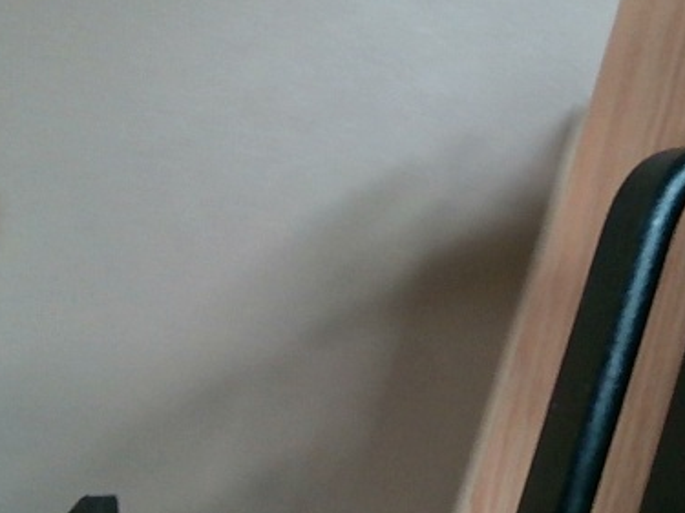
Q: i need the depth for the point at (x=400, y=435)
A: about 38.0cm
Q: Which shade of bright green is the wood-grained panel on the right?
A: It is light brown, not green.
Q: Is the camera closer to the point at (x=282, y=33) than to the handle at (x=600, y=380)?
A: no
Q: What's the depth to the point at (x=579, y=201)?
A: about 24.0cm
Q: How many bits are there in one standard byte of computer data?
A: Eight bits.
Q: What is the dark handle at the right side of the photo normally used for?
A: It is normally gripped to pull something open or closed.
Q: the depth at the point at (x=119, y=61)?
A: about 34.9cm
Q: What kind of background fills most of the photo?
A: A plain, pale grey surface.
